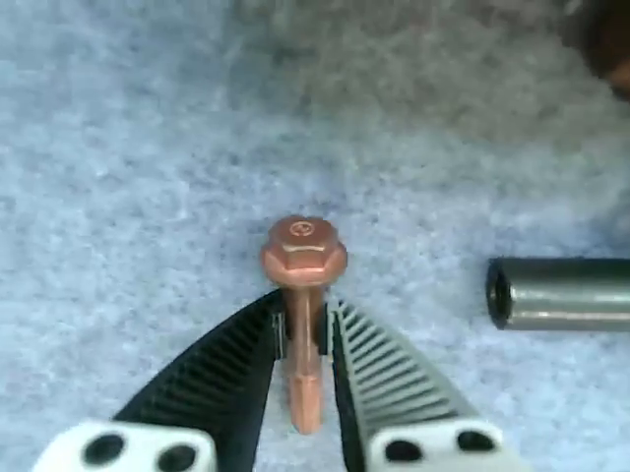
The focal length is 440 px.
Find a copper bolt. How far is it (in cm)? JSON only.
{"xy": [302, 258], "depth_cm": 9.8}
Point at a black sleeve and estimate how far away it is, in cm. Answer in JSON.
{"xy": [561, 291], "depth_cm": 9.7}
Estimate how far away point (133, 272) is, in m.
0.117
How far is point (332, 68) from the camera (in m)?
0.090
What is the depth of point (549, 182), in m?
0.099
